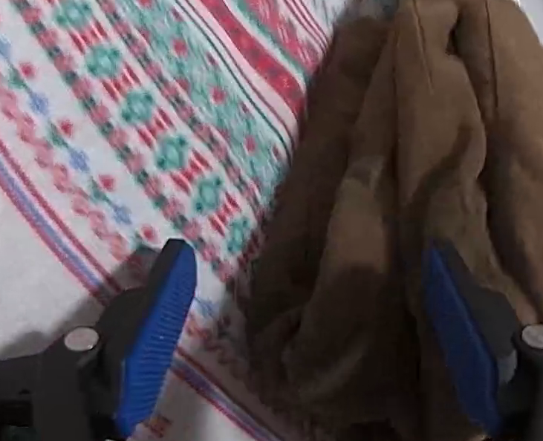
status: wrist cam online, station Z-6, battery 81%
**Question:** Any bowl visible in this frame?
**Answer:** No, no bowl visible

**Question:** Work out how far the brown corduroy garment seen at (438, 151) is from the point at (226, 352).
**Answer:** approx 9.5 cm

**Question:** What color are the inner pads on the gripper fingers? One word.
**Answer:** Blue

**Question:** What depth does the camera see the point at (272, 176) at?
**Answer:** I'd say 17.1 cm.

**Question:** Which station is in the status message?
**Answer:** Station Z-6

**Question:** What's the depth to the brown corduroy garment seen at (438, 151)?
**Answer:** The depth is 14.4 cm.

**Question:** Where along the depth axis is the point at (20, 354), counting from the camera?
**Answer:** Estimated at 9.4 cm.

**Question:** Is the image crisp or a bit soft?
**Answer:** A bit soft and blurry

